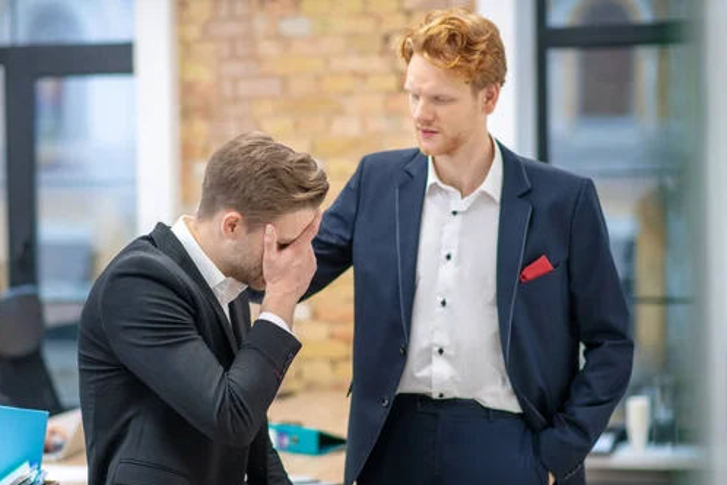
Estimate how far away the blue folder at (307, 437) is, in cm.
537.1
